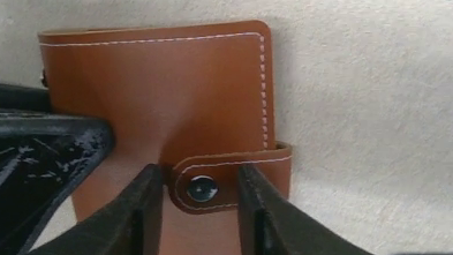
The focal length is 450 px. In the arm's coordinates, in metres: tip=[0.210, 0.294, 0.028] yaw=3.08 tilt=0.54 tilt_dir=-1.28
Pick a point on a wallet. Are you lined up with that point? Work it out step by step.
Wallet: pixel (183, 94)
Going straight down, the gripper lands at: (199, 174)
Gap right in the image ~ -0.006 m
Gap up in the image ~ 0.026 m
Image right, in the arm's axes = (cos(yaw), sin(yaw)) = (cos(3.08), sin(3.08)) = (-0.998, 0.062)
Image up, in the arm's axes = (-sin(yaw), cos(yaw)) = (-0.062, -0.998)
Move = gap right * image right + gap up * image up = -0.006 * (-0.998, 0.062) + 0.026 * (-0.062, -0.998) = (0.004, -0.026) m
New position = tip + move = (0.210, 0.294) + (0.004, -0.026) = (0.214, 0.268) m
Length of the move = sqrt(0.004**2 + (-0.026)**2) = 0.026 m
Lined up (within 0.02 m)? 0.026 >= 0.02, so no
